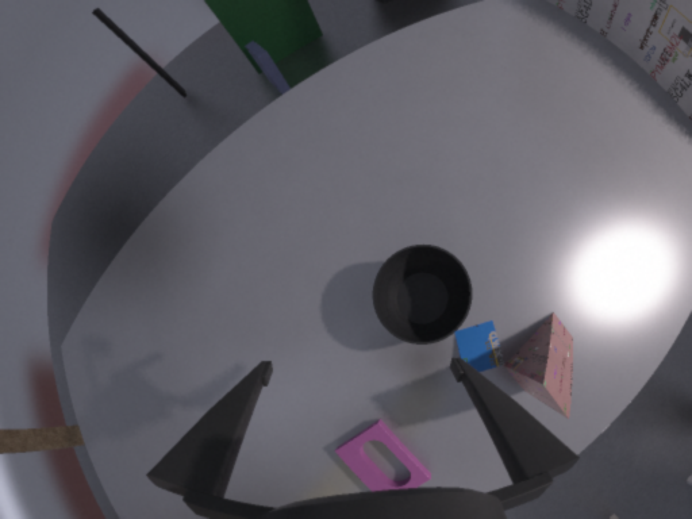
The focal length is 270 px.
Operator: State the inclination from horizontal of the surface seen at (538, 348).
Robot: Around 90°
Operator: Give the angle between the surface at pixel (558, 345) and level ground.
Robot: Around 52°
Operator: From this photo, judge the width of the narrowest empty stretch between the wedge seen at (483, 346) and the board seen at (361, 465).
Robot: Around 11.3 centimeters
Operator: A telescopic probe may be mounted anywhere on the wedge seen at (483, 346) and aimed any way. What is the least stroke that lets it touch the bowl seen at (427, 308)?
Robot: Around 2.0 centimeters
